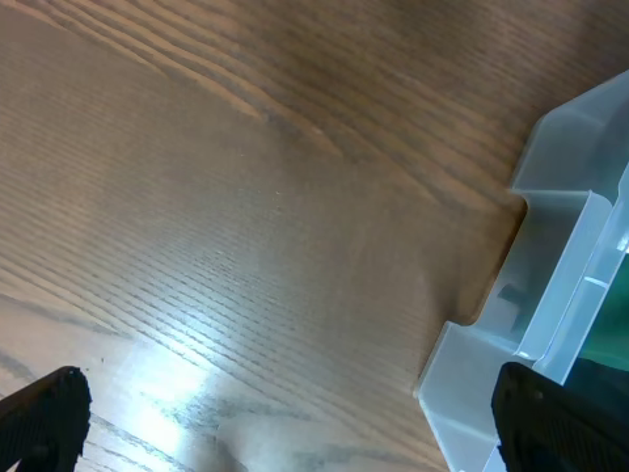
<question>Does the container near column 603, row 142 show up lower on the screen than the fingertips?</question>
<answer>No.</answer>
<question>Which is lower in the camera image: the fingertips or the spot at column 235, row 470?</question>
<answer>The spot at column 235, row 470 is lower in the camera image.</answer>
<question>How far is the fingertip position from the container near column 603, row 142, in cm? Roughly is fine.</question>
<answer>24 centimetres away.</answer>
